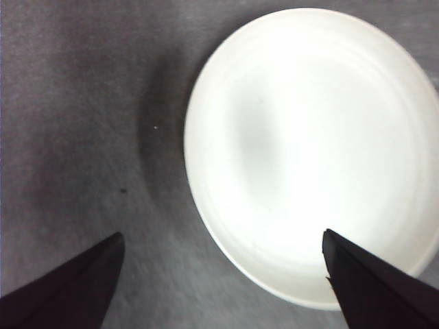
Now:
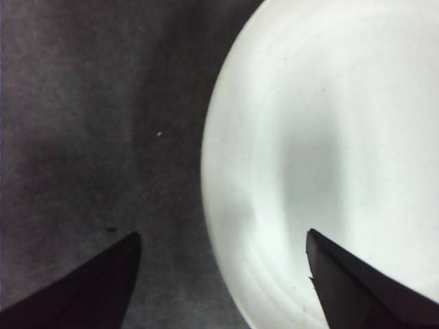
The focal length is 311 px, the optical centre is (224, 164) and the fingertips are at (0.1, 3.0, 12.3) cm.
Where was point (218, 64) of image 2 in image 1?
[192, 82]
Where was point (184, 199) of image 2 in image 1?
[173, 170]
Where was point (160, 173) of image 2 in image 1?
[156, 153]
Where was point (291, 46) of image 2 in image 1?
[240, 73]
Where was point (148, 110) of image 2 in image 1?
[148, 112]
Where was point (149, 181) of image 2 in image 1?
[148, 158]
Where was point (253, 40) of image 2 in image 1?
[215, 69]
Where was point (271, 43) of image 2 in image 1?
[226, 70]
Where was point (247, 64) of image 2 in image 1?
[211, 83]
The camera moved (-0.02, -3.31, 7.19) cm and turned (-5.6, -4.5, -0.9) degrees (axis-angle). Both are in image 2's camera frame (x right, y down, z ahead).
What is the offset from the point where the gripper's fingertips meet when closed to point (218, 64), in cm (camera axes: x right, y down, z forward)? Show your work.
In image 1: (192, 82)
Lens distortion: small
Corrected for the turn = (192, 82) rotated by (5.6, 4.5, 0.9) degrees = (218, 49)
Shift in y = 49 - 64 = -15 px
Pixels from centre = 49 - 164 = -115 px
Depth = (focal length * move down - pixels from centre * move ahead) / shift = (311 * (-3.31) - (-115) * 7.19) / (-15) = (-1029.41 - (-826.85)) / (-15) = -202.56 / (-15) = 13.5 cm
Right of the camera = (x - centre x) * depth / focal length = (218 - 224) * 13.5 / 311 = -0.3 cm
Down from the camera = (y - centre y) * depth / focal length = (64 - 164) * 13.5 / 311 = -4.3 cm
Offset = (right, down, depth) - fingertips = (-0.3, -4.3, 13.5) - (0.1, 3.0, 12.3) = (-0.4, -7.3, 1.2) cm
Would closing now pinch that exact spot? no
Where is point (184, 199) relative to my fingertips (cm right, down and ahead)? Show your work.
In image 1: (173, 170)
Lens distortion: small
Corrected for the turn = (173, 170) rotated by (5.6, 4.5, 0.9) degrees = (198, 139)
Shift in y = 139 - 199 = -60 px
Pixels from centre = 139 - 164 = -25 px
Depth = (focal length * move down - pixels from centre * move ahead) / shift = (311 * (-3.31) - (-25) * 7.19) / (-60) = (-1029.41 - (-179.75)) / (-60) = -849.66 / (-60) = 14.2 cm
Right of the camera = (x - centre x) * depth / focal length = (184 - 224) * 14.2 / 311 = -1.8 cm
Down from the camera = (y - centre y) * depth / focal length = (199 - 164) * 14.2 / 311 = 1.6 cm
Offset = (right, down, depth) - fingertips = (-1.8, 1.6, 14.2) - (0.1, 3.0, 12.3) = (-1.9, -1.4, 1.9) cm
Would closing now pinch that exact spot? no
